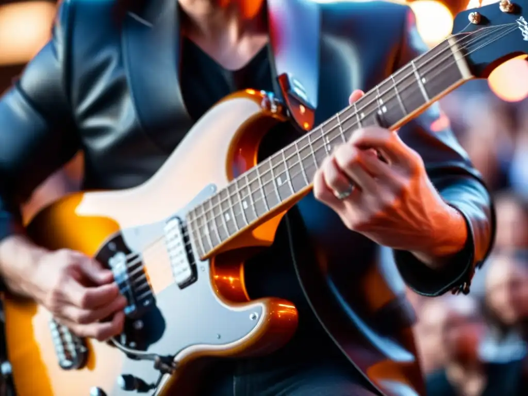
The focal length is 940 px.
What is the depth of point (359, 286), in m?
1.260
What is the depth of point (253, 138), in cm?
121.4
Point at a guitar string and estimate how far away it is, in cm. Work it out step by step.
Pixel: (467, 44)
Edge pixels: (129, 263), (512, 23)
Span in the image = sqrt((512 - 129)^2 + (263 - 23)^2) = 452 px
Actual span ≈ 47.2 cm
Distance = focal length * actual span / span in the image = 940 * 47.2 / 452 = 98.2 cm
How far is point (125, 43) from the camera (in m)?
1.386
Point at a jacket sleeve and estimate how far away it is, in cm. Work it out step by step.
Pixel: (449, 186)
Edge pixels: (407, 6), (464, 292)
Span in the image = sqrt((464 - 407)^2 + (292 - 6)^2) = 292 px
Actual span ≈ 37.5 cm
Distance = focal length * actual span / span in the image = 940 * 37.5 / 292 = 120.7 cm
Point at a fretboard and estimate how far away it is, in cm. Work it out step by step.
Pixel: (320, 146)
Edge pixels: (191, 236), (459, 52)
Span in the image = sqrt((459 - 191)^2 + (236 - 52)^2) = 325 px
Actual span ≈ 37.5 cm
Distance = focal length * actual span / span in the image = 940 * 37.5 / 325 = 108.5 cm
